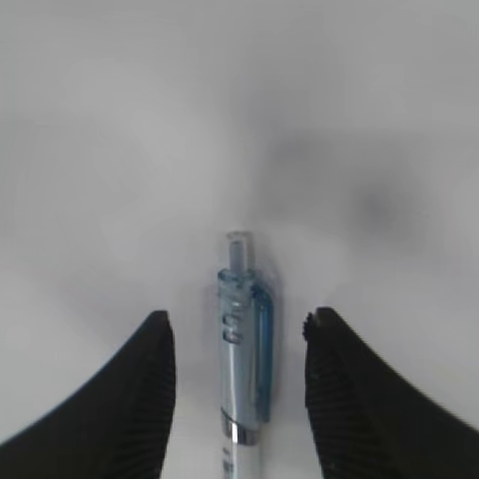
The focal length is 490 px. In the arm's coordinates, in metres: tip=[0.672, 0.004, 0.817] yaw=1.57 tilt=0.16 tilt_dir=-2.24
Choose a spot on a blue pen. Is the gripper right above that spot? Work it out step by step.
Blue pen: pixel (245, 306)
Going straight down, the gripper lands at: (243, 297)
Error right in the image ≈ 0.001 m
Error up in the image ≈ -0.003 m
Image right, in the arm's axes = (cos(yaw), sin(yaw)) = (cos(1.57), sin(1.57)) = (0.001, 1.000)
Image up, in the arm's axes = (-sin(yaw), cos(yaw)) = (-1.000, 0.001)
Move = error right * image right + error up * image up = 0.001 * (0.001, 1.000) + (-0.003) * (-1.000, 0.001) = (0.003, 0.001) m
Goal = tip + move = (0.672, 0.004) + (0.003, 0.001) = (0.675, 0.005) m
Length of the move = sqrt(0.003^2 + 0.001^2) = 0.003 m
Lined up (within 0.02 m)? 0.003 < 0.02, so yes
